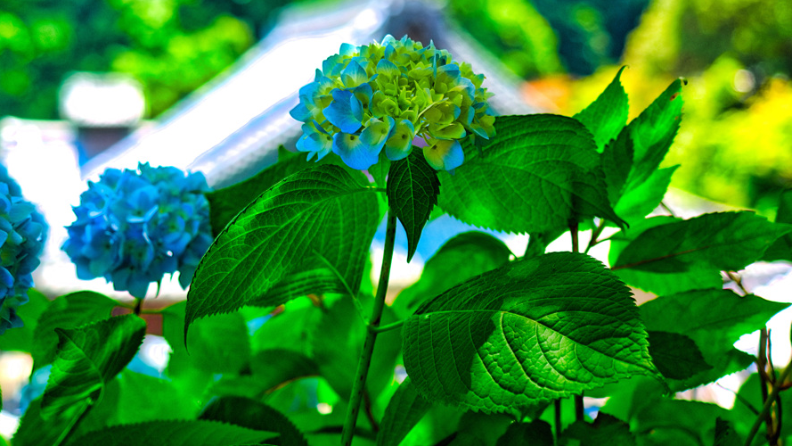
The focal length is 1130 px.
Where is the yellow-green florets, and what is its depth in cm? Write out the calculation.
Pixel: (391, 104)
Endpoints: (291, 111), (486, 101)
Size in the image = sqrt((486 - 291)^2 + (111 - 101)^2) = 195 px
Real size: about 13.1 cm
Distance from the camera = focal length * real size / size in the image = 1130 * 13.1 / 195 = 75.9 cm
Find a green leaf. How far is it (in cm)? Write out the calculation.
Pixel: (526, 334)
Endpoints: (404, 355), (638, 317)
Size in the image = sqrt((638 - 404)^2 + (355 - 317)^2) = 237 px
Real size: about 14.4 cm
Distance from the camera = focal length * real size / size in the image = 1130 * 14.4 / 237 = 68.7 cm
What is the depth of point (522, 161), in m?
0.781
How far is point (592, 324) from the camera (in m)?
0.670
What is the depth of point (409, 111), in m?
0.743
